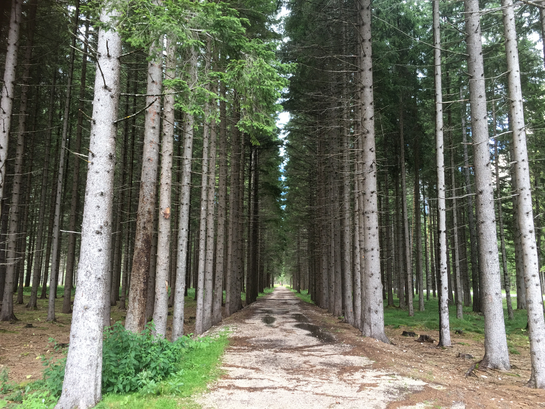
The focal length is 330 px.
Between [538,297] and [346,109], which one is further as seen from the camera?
[346,109]

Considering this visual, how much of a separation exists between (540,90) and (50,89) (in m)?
23.7

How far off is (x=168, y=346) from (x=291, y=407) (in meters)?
3.01

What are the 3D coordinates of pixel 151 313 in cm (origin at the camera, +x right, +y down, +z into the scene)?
(-575, 521, 1562)

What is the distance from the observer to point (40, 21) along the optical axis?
538 inches

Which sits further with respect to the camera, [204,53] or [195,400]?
[204,53]

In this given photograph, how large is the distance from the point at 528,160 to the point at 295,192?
2123cm

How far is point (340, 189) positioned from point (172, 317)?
11.7 meters

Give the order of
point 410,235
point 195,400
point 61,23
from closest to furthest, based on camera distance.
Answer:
point 195,400 < point 61,23 < point 410,235

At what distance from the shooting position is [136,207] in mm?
20922

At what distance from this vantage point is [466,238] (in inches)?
1237

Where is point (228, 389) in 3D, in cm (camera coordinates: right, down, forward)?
(-78, 329, 585)

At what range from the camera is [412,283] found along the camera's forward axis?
19.1 m

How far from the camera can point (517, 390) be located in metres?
6.23

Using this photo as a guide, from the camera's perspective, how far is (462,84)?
15336 millimetres

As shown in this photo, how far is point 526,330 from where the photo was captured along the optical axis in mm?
14320

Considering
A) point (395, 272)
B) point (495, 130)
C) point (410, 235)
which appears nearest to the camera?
point (495, 130)

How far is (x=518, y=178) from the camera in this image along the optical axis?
285 inches

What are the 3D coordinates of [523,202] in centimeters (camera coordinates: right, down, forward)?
(540, -4, 707)

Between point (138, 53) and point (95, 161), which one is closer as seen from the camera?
point (95, 161)

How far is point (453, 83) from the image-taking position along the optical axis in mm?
17469

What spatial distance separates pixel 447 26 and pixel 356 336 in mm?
12651

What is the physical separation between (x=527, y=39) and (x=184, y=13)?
16227mm
